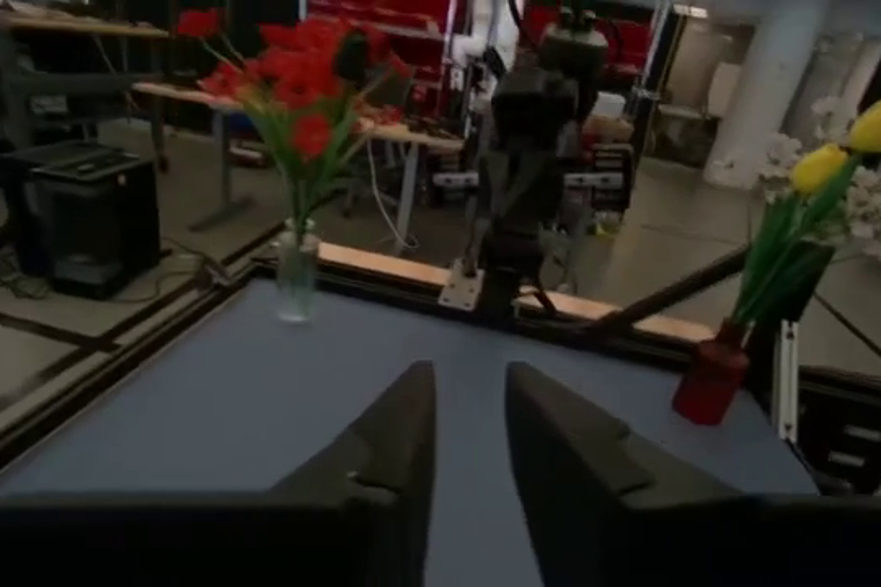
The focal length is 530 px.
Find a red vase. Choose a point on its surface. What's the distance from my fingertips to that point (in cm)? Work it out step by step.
Where the fingertips would meet: pixel (478, 390), depth ≈ 11.0 cm
Red vase: pixel (710, 379), depth ≈ 60.3 cm
Forward = object depth − fingertip depth = 60.3 − 11.0 = 49.3 cm
Right of the fingertips ≈ 31.3 cm
Down from the fingertips ≈ 7.4 cm
Straight-line distance = √(forward² + right² + down²) = √(49.3² + 31.3² + 7.4²) = 58.9 cm
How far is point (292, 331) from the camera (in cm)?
67.2
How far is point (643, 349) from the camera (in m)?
0.737
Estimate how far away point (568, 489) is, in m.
0.073
